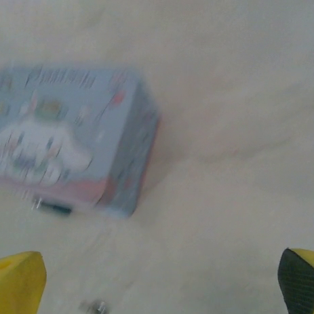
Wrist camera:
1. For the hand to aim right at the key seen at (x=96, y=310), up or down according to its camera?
Down
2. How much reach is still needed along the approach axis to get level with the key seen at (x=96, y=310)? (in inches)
About 3.7 in
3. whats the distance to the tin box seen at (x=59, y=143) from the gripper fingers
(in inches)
About 6.8 in
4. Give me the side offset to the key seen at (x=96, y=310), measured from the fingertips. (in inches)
2.3 in left
